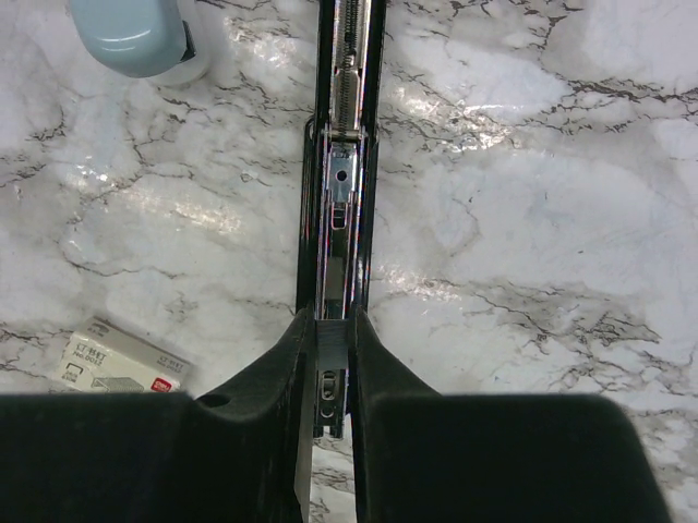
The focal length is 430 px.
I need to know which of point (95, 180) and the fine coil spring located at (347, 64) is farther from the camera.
The farther one is point (95, 180).
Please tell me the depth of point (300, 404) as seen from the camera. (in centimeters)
Somewhere near 9.1 centimeters.
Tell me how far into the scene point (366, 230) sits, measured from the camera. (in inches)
7.4 inches.
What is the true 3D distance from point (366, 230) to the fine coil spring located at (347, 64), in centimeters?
Around 6.7 centimeters, point to point.
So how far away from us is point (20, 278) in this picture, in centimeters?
Looks like 20.0 centimeters.
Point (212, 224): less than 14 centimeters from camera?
no
